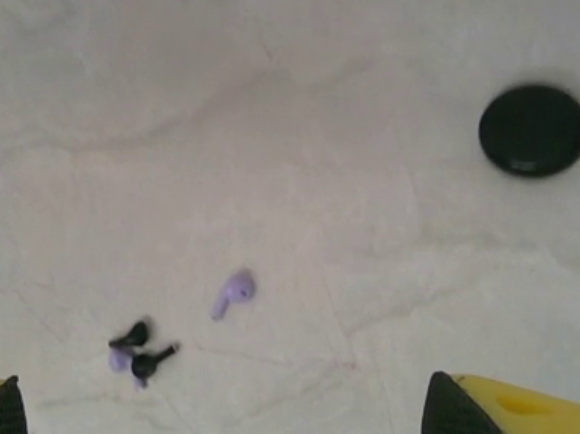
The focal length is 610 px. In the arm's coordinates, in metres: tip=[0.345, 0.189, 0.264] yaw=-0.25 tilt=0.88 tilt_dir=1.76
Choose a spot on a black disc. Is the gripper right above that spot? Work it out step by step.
Black disc: at (535, 126)
Where the gripper would land: (447, 384)
Gap right in the image ≈ 0.058 m
Gap up in the image ≈ 0.120 m
Image right, in the arm's axes = (cos(yaw), sin(yaw)) = (cos(-0.25), sin(-0.25)) = (0.969, -0.247)
Image up, in the arm's axes = (-sin(yaw), cos(yaw)) = (0.247, 0.969)
Move = gap right × image right + gap up × image up = 0.058 × (0.969, -0.247) + 0.120 × (0.247, 0.969) = (0.086, 0.102) m
Target = tip + move = (0.345, 0.189) + (0.086, 0.102) = (0.431, 0.291) m
Distance to move = √(0.086² + 0.102²) = 0.133 m
Lined up (within 0.02 m)? 0.133 ≥ 0.02, so no
